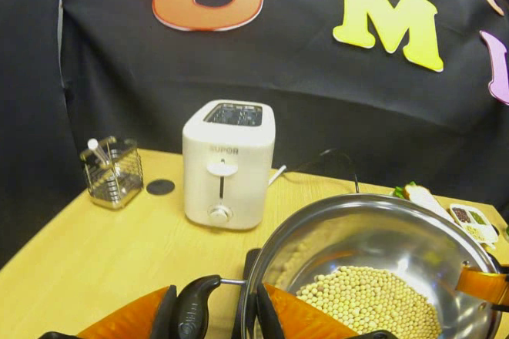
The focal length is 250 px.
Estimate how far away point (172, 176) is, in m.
0.471
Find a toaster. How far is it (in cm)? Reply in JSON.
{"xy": [227, 132], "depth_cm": 28.1}
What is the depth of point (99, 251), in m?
0.284
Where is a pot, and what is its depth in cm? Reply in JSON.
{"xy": [374, 231], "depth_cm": 21.8}
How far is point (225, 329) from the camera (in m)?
0.210
